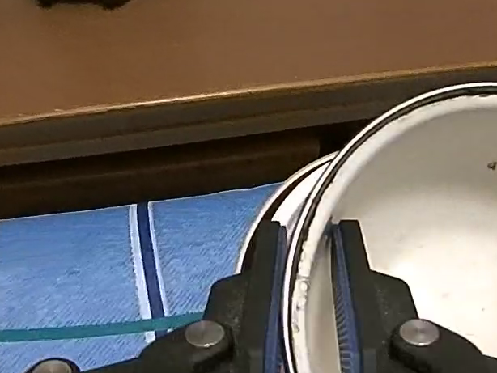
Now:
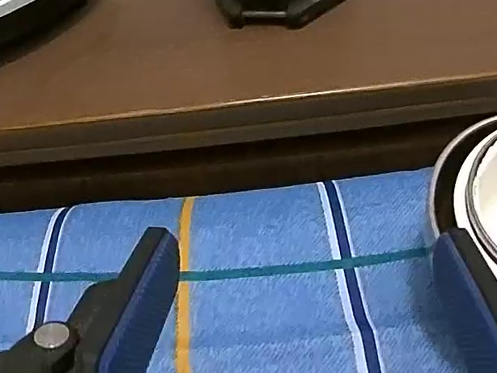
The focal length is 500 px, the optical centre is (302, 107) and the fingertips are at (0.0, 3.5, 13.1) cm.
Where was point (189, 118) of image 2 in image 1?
out of view
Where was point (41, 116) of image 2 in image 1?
out of view
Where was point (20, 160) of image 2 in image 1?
out of view
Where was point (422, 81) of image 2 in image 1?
[249, 90]
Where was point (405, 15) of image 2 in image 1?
out of view
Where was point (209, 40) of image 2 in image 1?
[16, 22]
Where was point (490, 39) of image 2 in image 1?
[351, 26]
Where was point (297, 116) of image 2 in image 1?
[100, 133]
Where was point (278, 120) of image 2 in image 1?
[78, 138]
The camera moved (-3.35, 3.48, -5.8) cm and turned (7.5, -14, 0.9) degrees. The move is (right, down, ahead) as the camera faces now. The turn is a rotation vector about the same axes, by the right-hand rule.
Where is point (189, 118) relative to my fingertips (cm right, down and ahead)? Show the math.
In image 1: out of view, so can't triangulate
Depth: about 27.2 cm
Right of the camera = (x - centre x) * depth / focal length = (189 - 302) * 27.2 / 500 = -6.1 cm
Down from the camera = (y - centre y) * depth / focal length = (118 - 107) * 27.2 / 500 = 0.6 cm
Offset = (right, down, depth) - fingertips = (-6.1, 0.6, 27.2) - (0.0, 3.5, 13.1) = (-6.1, -2.9, 14.1) cm
If I closed now, would that point be between the fingertips? no
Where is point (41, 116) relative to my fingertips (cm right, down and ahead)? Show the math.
In image 1: out of view, so can't triangulate
Depth: about 27.3 cm
Right of the camera: about -15.8 cm
Down from the camera: about 0.6 cm
Offset = (right, down, depth) - fingertips = (-15.8, 0.6, 27.3) - (0.0, 3.5, 13.1) = (-15.8, -2.9, 14.2) cm
If I closed now, would that point be between the fingertips? no
